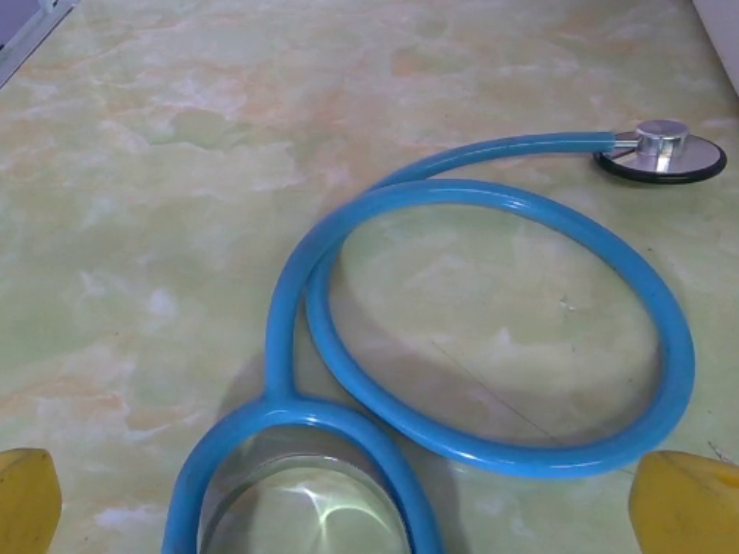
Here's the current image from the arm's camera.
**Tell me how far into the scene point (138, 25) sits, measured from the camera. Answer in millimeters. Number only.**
318

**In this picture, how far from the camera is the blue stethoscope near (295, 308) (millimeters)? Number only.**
184

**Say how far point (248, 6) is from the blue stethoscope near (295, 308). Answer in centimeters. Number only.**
22.8

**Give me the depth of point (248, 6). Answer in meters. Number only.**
0.330

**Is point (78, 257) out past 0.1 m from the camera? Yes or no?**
Yes

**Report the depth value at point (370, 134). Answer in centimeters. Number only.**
25.4

